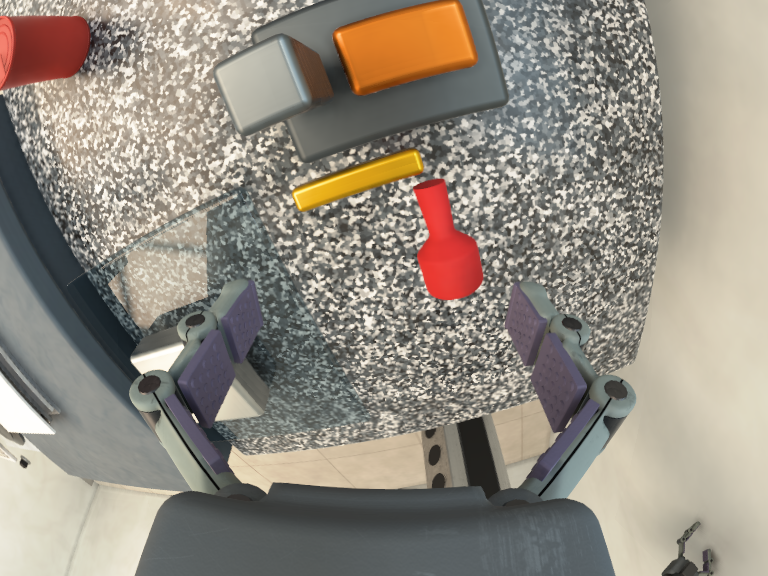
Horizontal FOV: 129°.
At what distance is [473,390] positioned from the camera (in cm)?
43.7

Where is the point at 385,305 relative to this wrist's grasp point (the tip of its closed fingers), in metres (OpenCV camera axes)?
(0.002, 0.012, 0.214)

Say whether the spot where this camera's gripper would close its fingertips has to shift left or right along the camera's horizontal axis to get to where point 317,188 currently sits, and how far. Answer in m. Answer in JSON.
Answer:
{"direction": "left", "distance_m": 0.029}

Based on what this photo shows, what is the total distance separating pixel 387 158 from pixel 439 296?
0.069 meters

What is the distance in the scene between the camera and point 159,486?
50.0 cm

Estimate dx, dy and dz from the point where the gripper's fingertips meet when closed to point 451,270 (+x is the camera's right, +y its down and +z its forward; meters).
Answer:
(0.031, -0.014, 0.012)

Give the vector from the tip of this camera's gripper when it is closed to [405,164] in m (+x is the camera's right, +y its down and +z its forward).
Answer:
(0.009, -0.058, -0.002)

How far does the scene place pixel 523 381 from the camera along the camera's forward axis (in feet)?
1.420

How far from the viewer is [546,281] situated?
343mm

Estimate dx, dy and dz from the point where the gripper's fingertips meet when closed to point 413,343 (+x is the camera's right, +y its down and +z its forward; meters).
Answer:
(0.034, 0.057, 0.245)

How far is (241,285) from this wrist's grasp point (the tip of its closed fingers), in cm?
5.8

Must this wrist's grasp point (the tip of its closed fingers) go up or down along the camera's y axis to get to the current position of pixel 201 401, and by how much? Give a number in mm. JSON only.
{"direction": "down", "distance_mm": 28}

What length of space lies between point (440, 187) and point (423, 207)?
12 mm

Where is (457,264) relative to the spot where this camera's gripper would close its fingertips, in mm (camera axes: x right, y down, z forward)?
(33, -17, 11)

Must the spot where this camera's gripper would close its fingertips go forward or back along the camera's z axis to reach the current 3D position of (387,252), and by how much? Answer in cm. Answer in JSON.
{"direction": "forward", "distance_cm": 18.0}

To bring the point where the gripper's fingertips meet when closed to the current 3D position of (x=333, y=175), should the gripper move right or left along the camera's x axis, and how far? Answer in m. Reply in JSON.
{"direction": "left", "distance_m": 0.022}

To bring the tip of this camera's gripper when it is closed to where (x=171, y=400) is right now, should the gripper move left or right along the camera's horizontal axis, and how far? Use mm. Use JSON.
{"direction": "left", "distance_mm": 58}

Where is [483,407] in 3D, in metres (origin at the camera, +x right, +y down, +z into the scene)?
(0.144, 0.173, 0.460)

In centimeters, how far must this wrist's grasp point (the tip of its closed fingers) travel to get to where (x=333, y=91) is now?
11.8

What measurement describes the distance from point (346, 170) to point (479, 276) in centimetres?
7.9
